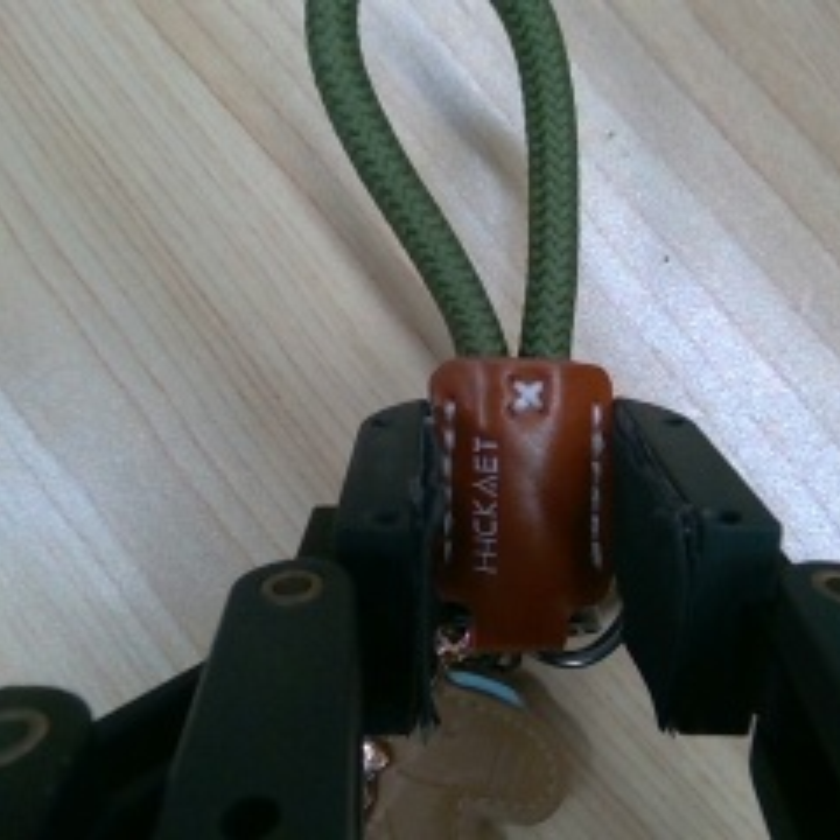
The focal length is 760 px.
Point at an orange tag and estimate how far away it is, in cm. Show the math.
Position in the image: (523, 411)
Edge pixels: (521, 362), (521, 649)
Apparent size = 649 - 362 = 287 px
Physical size ≈ 3.1 cm
Distance from the camera = focal length · physical size / apparent size = 760 · 3.1 / 287 = 8.2 cm
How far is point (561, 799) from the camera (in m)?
0.129
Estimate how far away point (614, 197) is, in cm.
13.3
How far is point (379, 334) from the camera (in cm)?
13.6
